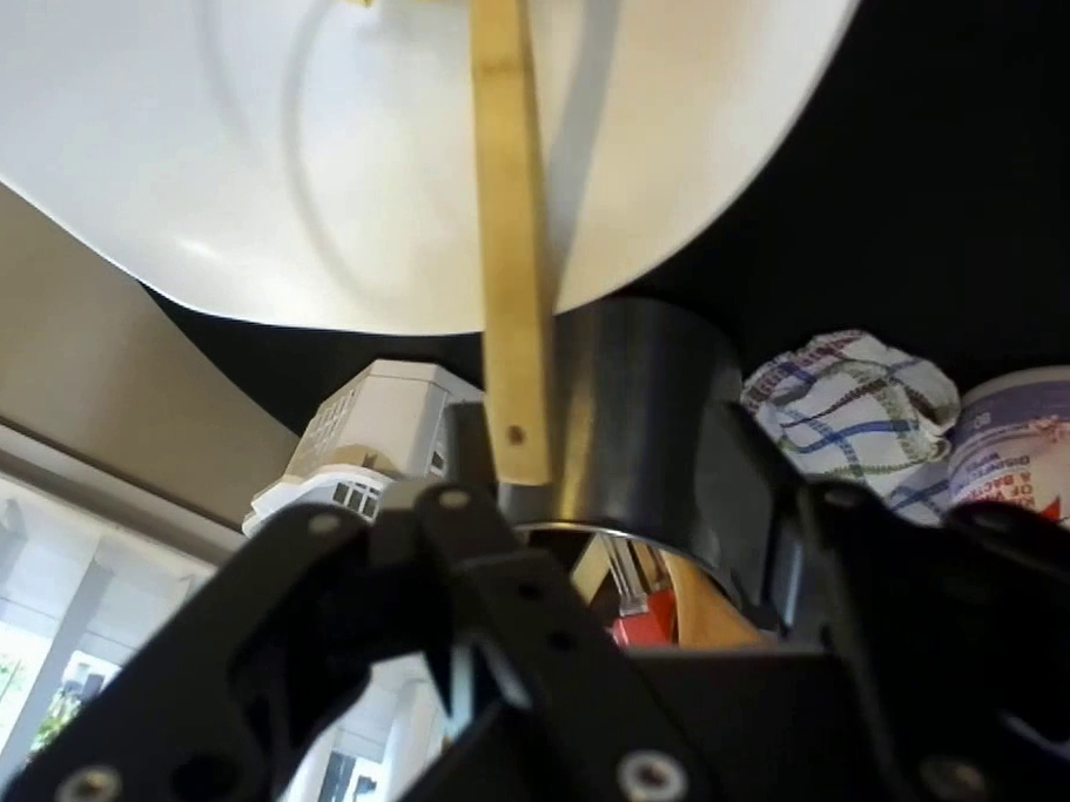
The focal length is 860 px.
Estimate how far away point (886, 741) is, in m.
0.08
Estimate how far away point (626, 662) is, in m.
0.09
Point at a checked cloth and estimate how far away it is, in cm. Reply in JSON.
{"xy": [849, 408], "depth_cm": 50.9}
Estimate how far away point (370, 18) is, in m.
0.35
